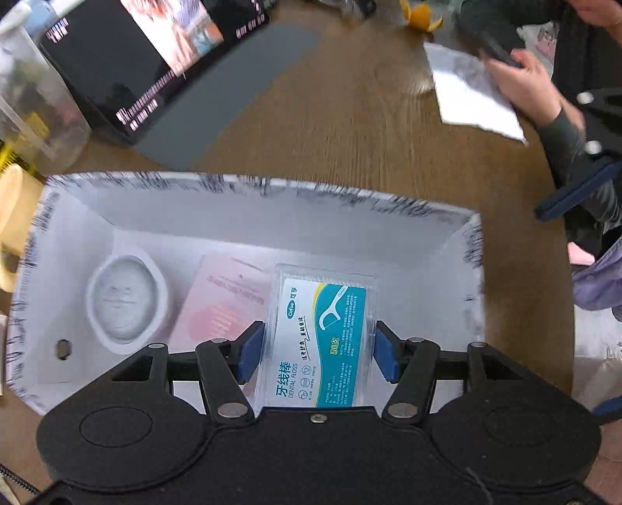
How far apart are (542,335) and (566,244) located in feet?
0.366

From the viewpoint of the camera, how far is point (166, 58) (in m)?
0.237

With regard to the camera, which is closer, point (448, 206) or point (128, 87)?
point (448, 206)

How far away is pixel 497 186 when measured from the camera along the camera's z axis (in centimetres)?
25.1

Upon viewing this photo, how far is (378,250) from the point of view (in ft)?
0.638

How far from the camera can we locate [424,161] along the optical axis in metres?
0.254

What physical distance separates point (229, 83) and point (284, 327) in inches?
11.33

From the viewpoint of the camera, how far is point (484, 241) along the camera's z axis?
0.232 metres

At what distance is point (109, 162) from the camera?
249 millimetres

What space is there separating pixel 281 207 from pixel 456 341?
11.6 cm

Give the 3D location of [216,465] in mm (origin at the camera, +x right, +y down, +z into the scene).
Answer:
(-20, 40, 42)

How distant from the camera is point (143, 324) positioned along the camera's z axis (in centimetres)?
18.0

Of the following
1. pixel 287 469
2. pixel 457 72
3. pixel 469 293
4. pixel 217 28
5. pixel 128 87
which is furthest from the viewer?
pixel 457 72

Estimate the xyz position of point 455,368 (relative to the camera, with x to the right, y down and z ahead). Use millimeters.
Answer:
(46, 38, 87)

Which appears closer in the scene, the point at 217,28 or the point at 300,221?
the point at 300,221

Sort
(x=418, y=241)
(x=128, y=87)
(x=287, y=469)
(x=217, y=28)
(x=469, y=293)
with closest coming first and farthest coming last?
1. (x=287, y=469)
2. (x=469, y=293)
3. (x=418, y=241)
4. (x=128, y=87)
5. (x=217, y=28)

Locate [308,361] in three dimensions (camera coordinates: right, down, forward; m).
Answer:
(-0.005, 0.050, 0.130)

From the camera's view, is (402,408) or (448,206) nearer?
(402,408)

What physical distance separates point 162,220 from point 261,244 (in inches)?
3.06

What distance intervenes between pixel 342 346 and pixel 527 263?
21.4 centimetres

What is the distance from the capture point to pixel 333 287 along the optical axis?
13.7 centimetres

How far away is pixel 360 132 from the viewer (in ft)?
0.856

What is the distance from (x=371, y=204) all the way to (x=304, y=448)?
115mm
